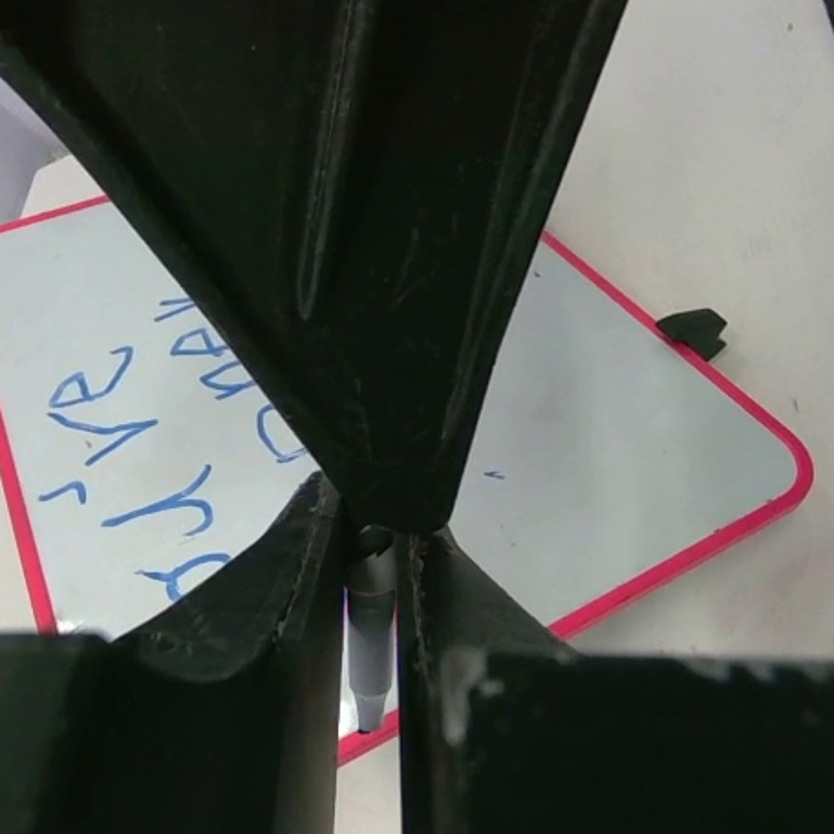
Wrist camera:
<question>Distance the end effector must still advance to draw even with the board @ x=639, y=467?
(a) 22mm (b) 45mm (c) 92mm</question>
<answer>c</answer>
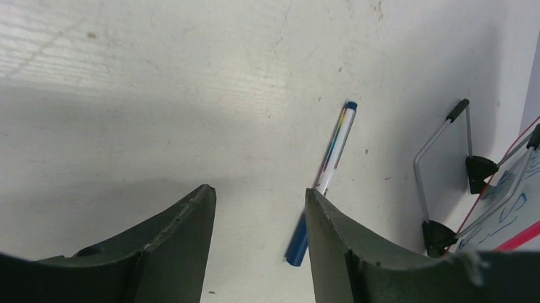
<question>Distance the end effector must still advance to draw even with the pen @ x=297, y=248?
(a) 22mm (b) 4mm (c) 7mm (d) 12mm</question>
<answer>a</answer>
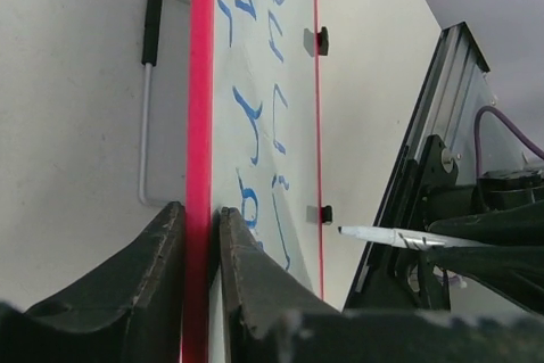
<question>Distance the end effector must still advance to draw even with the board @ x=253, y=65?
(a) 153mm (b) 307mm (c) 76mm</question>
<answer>c</answer>
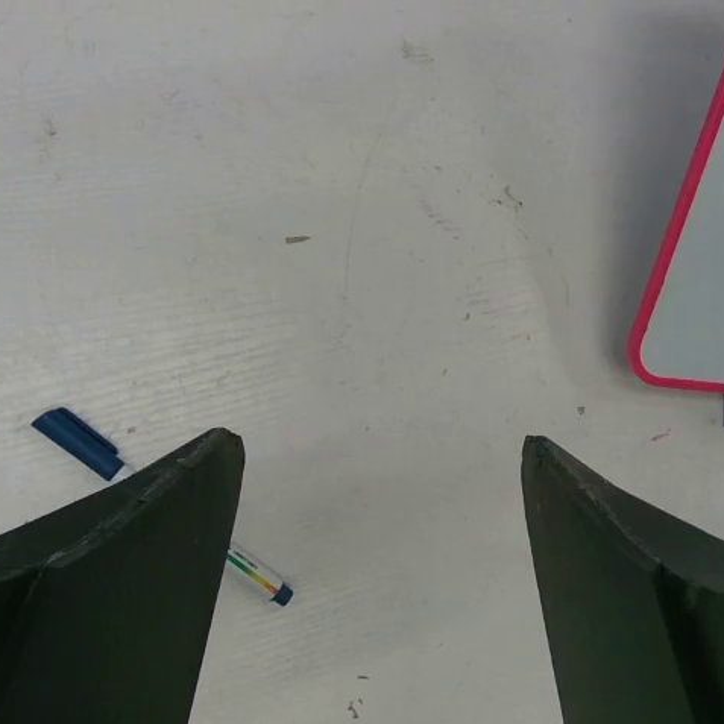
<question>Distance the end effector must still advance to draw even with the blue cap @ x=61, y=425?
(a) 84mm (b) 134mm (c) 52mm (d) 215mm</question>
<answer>a</answer>
